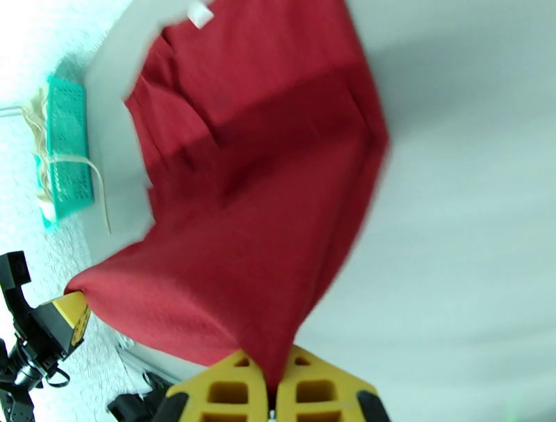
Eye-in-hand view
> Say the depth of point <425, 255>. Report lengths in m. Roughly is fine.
0.19m
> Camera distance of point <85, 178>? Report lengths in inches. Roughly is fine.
20in
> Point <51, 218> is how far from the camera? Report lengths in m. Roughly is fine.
0.48m
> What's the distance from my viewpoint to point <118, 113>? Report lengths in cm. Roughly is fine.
41cm
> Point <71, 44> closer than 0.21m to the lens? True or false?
false
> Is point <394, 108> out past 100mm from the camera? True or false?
true
